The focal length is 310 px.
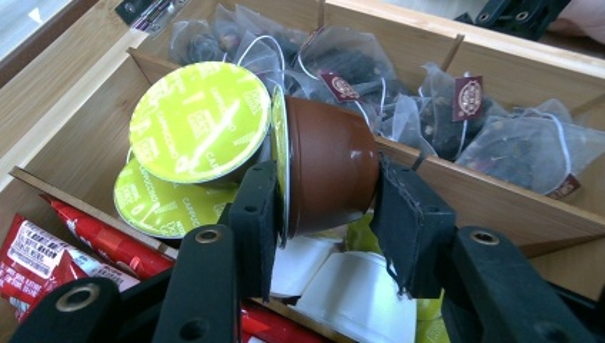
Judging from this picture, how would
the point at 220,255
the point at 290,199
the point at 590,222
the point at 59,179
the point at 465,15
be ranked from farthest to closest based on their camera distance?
the point at 465,15 > the point at 59,179 > the point at 590,222 > the point at 290,199 > the point at 220,255

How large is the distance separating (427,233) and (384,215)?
2.1 cm

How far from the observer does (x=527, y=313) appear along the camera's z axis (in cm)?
4.9

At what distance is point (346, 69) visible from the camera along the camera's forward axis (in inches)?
6.33

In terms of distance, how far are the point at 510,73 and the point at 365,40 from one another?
7.0 cm

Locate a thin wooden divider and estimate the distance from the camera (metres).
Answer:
(492, 192), 0.115 metres

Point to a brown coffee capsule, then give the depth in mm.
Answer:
[330,160], 87 mm

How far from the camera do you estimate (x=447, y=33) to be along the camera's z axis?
0.477ft

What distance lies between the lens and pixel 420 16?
151 millimetres

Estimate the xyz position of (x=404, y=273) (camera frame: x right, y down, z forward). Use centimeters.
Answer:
(2.6, 2.6, 8.0)

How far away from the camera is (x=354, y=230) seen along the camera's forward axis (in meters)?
0.130

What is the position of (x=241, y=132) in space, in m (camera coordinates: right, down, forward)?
(-0.022, -0.014, 0.113)

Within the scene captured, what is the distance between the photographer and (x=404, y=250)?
0.081m

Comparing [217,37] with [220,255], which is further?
[217,37]

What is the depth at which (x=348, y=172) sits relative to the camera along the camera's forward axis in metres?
0.089

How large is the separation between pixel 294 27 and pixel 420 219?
0.145 m

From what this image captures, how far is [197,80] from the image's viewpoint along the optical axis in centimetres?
12.0

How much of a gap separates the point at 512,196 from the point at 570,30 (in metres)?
0.197

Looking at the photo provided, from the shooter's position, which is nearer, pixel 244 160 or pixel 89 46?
pixel 244 160
